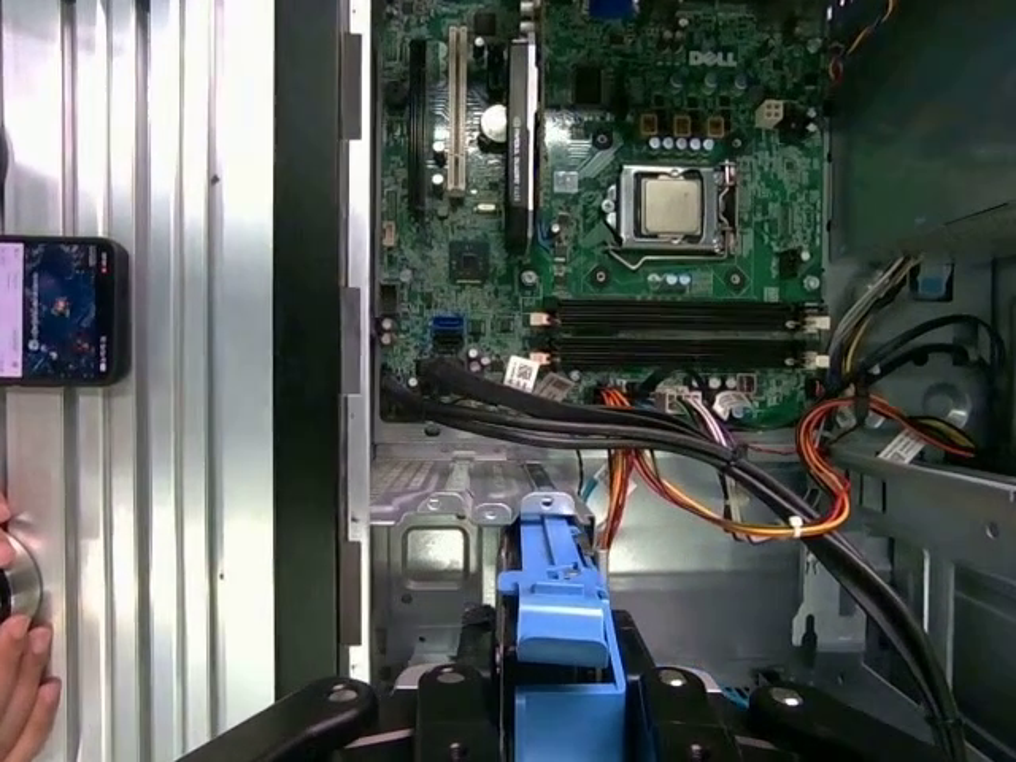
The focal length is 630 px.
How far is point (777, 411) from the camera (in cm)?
34.8
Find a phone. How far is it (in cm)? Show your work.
Location: (65, 286)
Edges: (65, 237), (65, 384)
Size in pixels = 384 - 237 = 147 px
True size: about 7.9 cm
Distance = focal length * true size / size in pixels = 630 * 7.9 / 147 = 33.9 cm
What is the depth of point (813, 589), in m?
0.307
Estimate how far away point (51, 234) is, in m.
0.345
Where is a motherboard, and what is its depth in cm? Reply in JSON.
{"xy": [600, 183], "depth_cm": 34.0}
